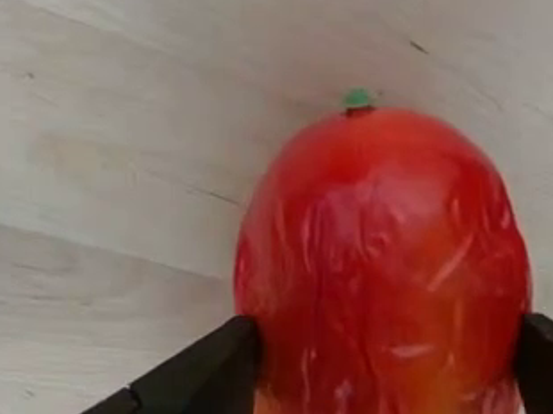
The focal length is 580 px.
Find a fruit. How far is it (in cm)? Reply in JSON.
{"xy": [382, 281], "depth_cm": 8.7}
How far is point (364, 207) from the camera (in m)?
0.086
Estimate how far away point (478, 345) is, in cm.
9.2
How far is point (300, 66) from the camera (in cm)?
11.1
